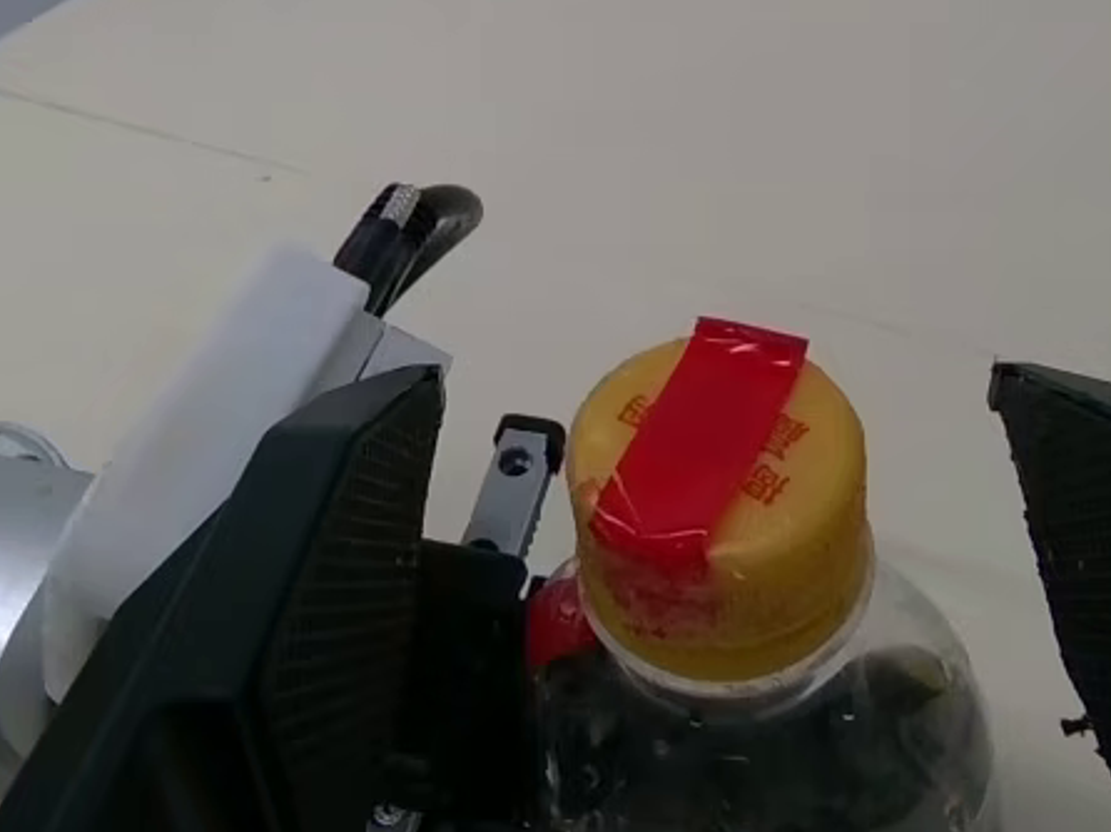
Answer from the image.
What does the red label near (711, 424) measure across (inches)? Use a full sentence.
To fit around the red label near (711, 424), the fingers should spread 0.5 inches.

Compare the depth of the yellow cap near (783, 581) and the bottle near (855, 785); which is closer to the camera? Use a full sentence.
Between the bottle near (855, 785) and the yellow cap near (783, 581), the nearer to the camera turns out to be the yellow cap.

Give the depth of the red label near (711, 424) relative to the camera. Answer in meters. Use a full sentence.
The red label near (711, 424) is at a depth of 0.095 meters.

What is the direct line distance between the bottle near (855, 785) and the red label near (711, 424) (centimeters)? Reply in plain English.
Straight-line distance, the bottle near (855, 785) to the red label near (711, 424): 5.6 centimeters.

